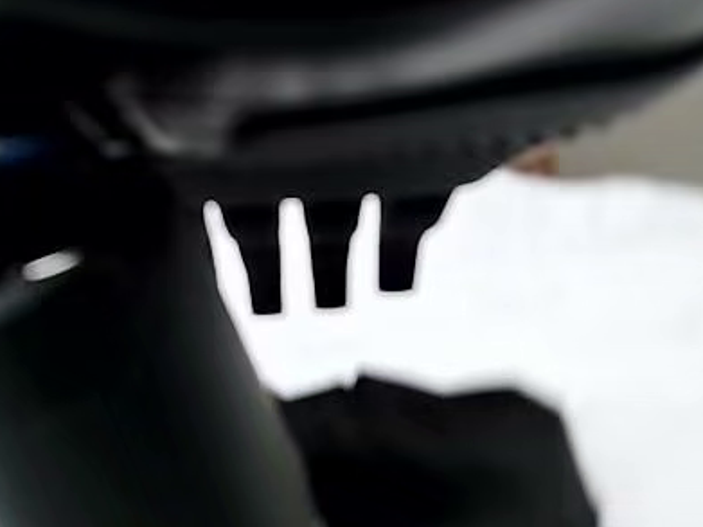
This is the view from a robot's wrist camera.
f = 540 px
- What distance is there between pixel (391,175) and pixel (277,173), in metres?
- about 0.016 m
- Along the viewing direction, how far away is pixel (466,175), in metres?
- about 0.078 m
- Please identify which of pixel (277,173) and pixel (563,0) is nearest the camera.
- pixel (563,0)
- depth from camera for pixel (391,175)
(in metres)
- about 0.078 m
